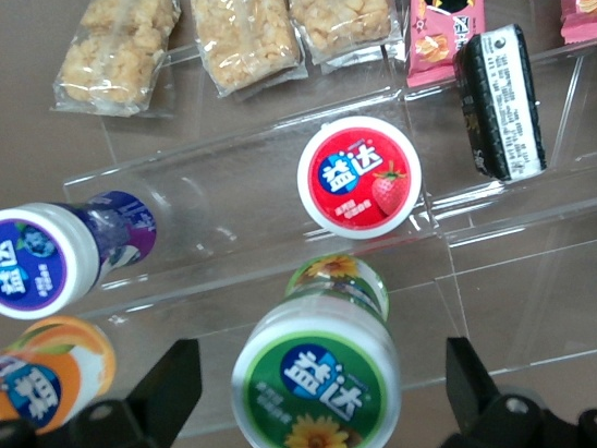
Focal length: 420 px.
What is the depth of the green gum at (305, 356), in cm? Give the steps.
Real size ≈ 5.0 cm
Edges: (238, 356), (397, 356)
Apparent size = 397 - 238 = 159 px
Distance = focal length * real size / apparent size = 420 * 5.0 / 159 = 13.2 cm
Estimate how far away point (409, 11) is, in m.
0.329
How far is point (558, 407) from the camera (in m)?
0.369
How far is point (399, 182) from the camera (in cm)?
18.3
